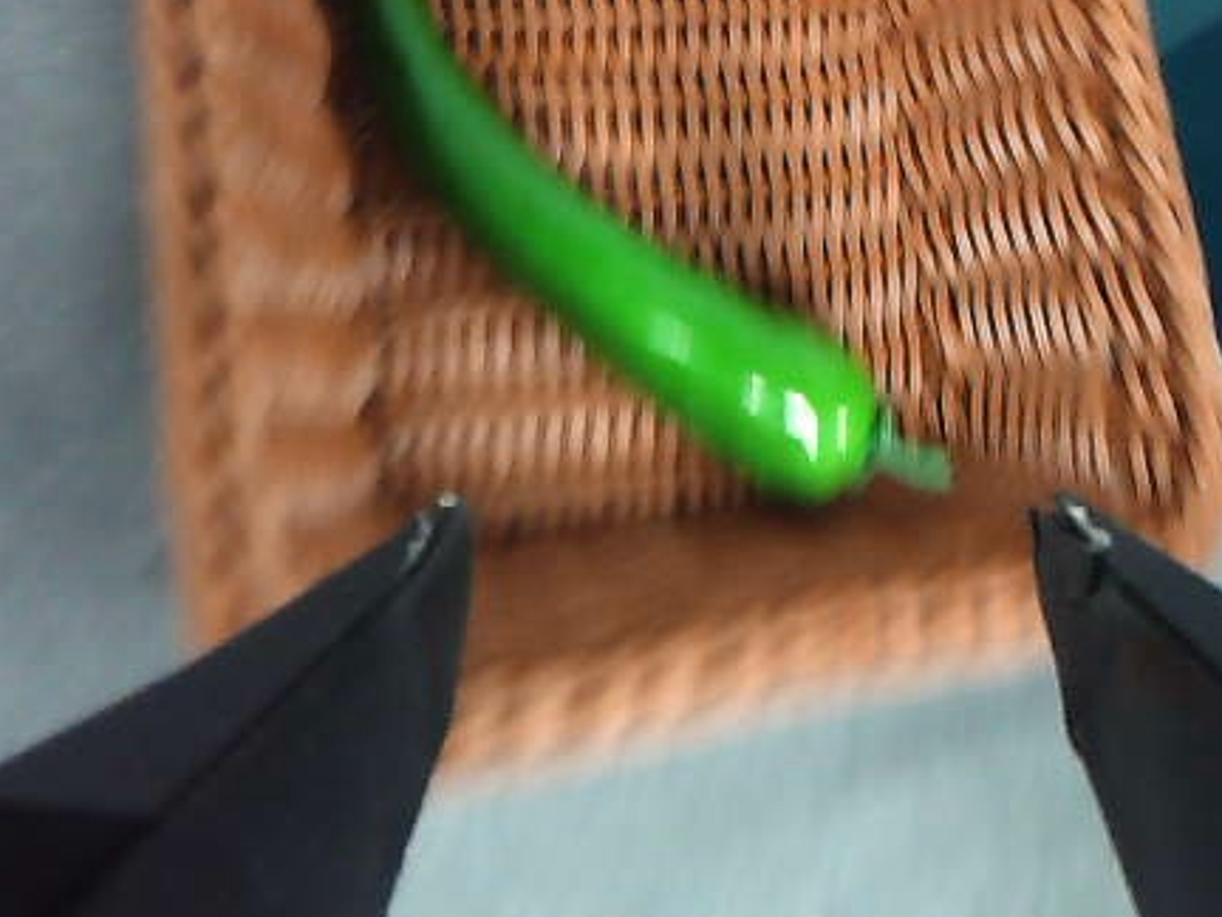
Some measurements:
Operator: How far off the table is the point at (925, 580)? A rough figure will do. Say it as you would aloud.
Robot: Six centimetres.
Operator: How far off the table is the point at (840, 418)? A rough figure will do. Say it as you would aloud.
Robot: Five centimetres.
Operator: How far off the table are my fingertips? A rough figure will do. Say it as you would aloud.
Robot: Sixteen centimetres.
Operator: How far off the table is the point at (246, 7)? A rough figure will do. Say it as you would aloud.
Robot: Six centimetres.
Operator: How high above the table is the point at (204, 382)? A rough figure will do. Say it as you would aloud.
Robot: Six centimetres.
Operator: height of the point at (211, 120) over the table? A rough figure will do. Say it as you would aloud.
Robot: Six centimetres.
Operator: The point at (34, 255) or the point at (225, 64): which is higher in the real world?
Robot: The point at (225, 64).
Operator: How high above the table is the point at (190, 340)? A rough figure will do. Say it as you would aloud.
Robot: Six centimetres.
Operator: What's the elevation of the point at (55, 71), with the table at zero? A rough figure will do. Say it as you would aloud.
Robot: Zero centimetres.
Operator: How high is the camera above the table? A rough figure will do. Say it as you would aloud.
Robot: Twenty-nine centimetres.
